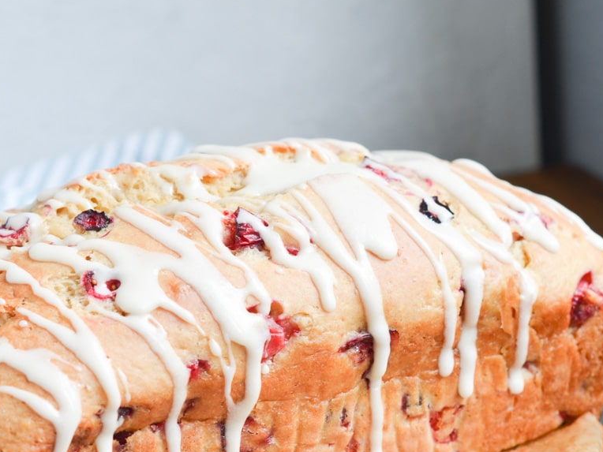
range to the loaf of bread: 44.0 centimetres.
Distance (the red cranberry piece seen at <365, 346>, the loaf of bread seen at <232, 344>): 4.3 centimetres.
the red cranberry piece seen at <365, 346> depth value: 45.9 centimetres.
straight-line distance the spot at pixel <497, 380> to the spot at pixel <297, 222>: 8.3 centimetres.
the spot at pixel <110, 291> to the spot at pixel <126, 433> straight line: 4.0 centimetres.
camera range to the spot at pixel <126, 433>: 43.8 centimetres.
